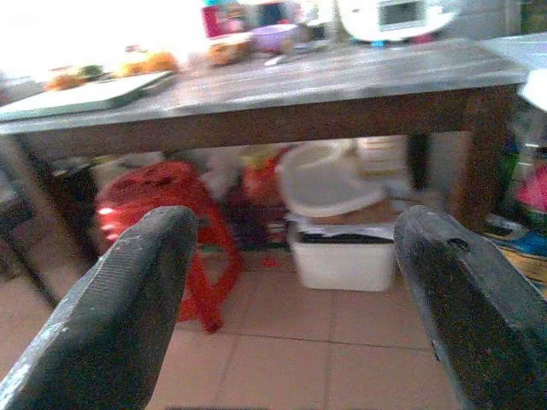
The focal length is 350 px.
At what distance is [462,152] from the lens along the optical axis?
0.609 meters

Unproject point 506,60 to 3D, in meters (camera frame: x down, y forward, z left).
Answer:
(-0.234, 0.560, -0.367)

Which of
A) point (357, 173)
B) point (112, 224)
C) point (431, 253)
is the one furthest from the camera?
point (357, 173)

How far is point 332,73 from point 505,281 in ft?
2.192

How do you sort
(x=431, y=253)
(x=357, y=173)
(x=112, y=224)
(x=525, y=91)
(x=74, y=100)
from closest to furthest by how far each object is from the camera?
(x=431, y=253)
(x=525, y=91)
(x=74, y=100)
(x=112, y=224)
(x=357, y=173)

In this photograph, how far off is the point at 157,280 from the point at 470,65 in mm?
645

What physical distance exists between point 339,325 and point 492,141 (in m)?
0.668

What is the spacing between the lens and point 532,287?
64 mm

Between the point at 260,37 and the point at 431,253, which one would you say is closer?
the point at 431,253

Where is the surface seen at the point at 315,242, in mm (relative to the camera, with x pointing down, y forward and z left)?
(108, 1038, -113)

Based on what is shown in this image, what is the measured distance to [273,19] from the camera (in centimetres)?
111.4

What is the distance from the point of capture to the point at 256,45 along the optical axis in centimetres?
101.7

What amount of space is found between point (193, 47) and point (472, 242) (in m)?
0.941

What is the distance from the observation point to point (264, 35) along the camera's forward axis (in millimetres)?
992

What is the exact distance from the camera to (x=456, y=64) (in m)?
0.583

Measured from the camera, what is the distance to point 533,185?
0.952 metres

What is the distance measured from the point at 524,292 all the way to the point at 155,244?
0.071 metres

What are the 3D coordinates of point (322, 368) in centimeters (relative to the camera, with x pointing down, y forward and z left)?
(43.4, 93.0, -12.0)

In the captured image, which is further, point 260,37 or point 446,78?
point 260,37

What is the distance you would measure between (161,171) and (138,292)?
1017 mm

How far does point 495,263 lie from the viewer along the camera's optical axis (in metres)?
0.068

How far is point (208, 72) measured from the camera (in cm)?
91.4

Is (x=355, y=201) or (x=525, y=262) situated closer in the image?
(x=525, y=262)
